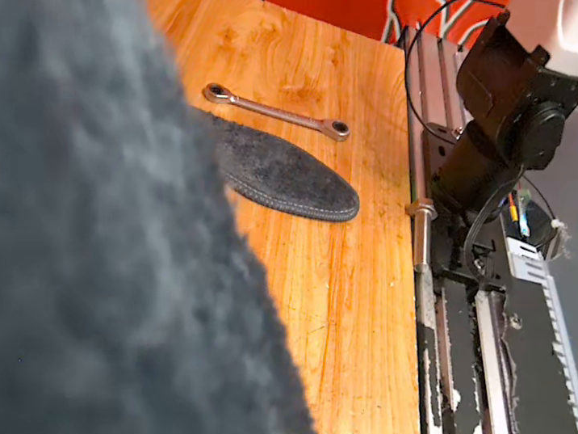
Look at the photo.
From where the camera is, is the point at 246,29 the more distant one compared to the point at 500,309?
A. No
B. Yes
B. Yes
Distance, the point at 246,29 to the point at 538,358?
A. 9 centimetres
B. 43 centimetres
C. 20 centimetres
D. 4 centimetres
B. 43 centimetres
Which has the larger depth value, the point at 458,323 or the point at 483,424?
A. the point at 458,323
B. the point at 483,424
A. the point at 458,323
